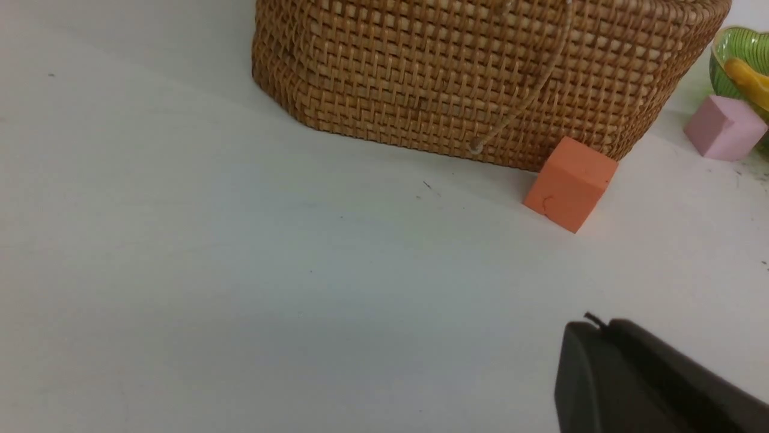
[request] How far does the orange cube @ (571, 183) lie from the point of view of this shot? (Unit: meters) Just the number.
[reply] 0.301
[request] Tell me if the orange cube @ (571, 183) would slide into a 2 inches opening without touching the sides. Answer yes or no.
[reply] yes
